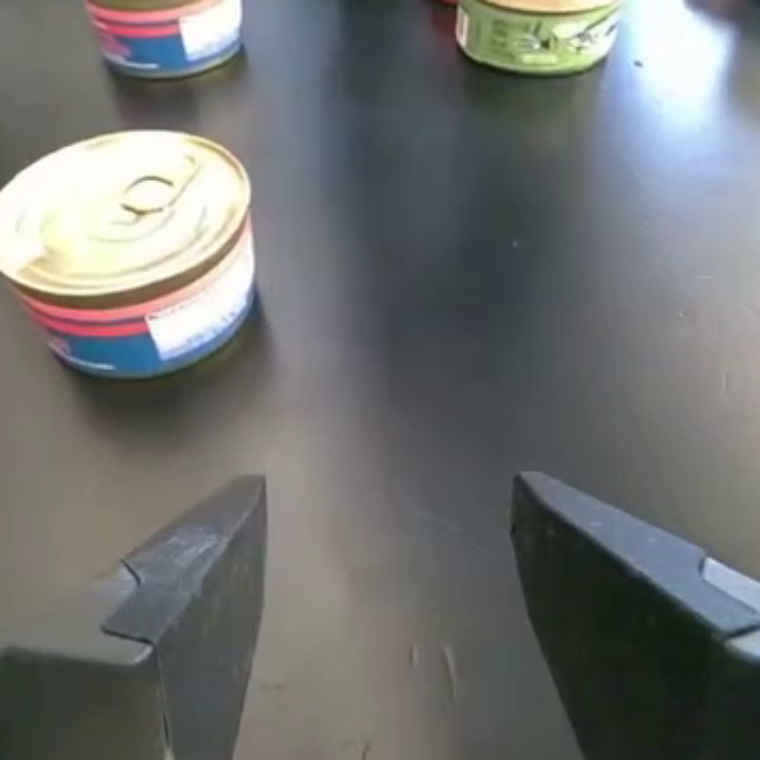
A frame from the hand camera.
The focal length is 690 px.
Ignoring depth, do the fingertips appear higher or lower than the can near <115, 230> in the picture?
lower

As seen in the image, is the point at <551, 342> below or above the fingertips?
above

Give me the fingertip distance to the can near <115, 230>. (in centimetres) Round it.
15

